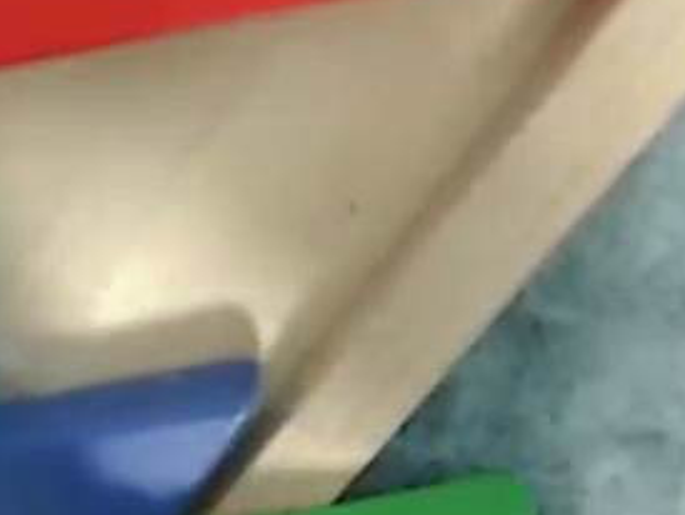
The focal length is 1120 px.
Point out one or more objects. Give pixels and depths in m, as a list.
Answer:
- tray (568, 191): 0.095 m

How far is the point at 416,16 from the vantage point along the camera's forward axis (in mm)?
93

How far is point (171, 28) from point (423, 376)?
4.0cm

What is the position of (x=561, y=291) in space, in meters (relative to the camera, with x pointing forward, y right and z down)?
(0.105, 0.020, 0.003)

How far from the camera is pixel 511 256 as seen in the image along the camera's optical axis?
0.323ft

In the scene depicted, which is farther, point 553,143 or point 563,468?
point 563,468

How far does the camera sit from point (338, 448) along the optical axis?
108 mm

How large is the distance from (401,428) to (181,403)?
0.074 feet

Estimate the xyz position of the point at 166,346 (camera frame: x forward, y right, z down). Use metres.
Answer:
(0.107, -0.017, 0.008)

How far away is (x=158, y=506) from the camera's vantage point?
0.107 metres

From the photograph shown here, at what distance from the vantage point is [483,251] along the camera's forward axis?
9.8 centimetres

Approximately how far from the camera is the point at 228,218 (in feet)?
0.329

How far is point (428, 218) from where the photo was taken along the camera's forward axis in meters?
0.098

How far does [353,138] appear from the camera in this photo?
0.319 ft

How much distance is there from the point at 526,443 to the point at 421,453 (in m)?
0.010

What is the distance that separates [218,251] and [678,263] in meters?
0.041
